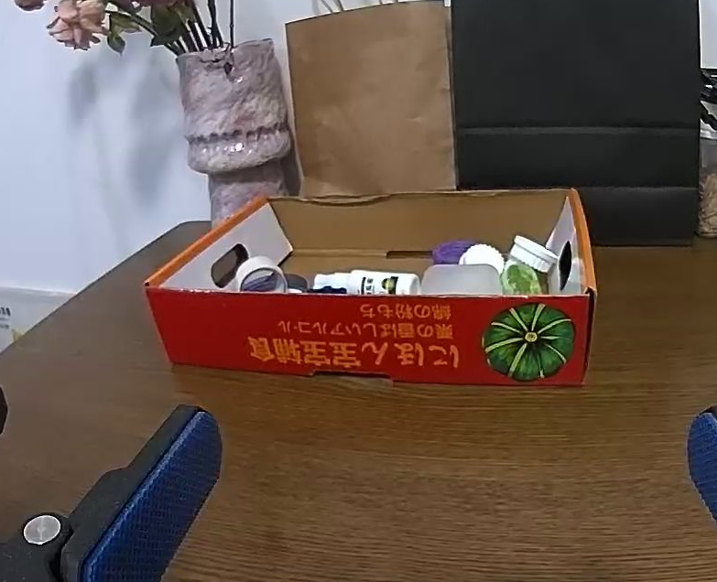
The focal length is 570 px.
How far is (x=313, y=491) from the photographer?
0.299 metres

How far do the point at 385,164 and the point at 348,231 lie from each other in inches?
3.73

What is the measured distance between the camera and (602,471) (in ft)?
0.897

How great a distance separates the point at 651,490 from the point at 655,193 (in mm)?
353

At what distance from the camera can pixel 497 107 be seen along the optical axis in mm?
521

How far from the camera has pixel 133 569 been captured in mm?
77

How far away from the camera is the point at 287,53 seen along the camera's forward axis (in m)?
0.640

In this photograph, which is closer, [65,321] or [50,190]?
[65,321]

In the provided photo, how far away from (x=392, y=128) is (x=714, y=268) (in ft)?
1.216

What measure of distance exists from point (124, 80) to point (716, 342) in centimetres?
83.2

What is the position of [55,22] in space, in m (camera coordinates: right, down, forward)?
(-0.352, -0.281, 0.509)

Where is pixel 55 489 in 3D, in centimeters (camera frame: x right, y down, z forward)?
(-20.2, 13.1, 31.4)

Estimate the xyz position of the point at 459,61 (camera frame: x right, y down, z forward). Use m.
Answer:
(0.095, -0.226, 0.516)

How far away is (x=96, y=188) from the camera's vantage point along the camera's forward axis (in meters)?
0.871

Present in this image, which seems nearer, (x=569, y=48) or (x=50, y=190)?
(x=569, y=48)

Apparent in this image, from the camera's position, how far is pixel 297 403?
37.7 centimetres

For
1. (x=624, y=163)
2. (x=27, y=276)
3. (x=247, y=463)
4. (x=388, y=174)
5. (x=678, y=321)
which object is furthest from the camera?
(x=27, y=276)

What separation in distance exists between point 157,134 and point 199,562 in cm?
67.9

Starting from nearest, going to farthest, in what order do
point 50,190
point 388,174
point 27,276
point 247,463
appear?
point 247,463, point 388,174, point 50,190, point 27,276

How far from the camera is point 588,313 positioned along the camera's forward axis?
31.7cm

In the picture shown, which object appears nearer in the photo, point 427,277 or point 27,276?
point 427,277

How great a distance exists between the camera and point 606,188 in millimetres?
516

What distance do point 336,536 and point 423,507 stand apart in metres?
0.048
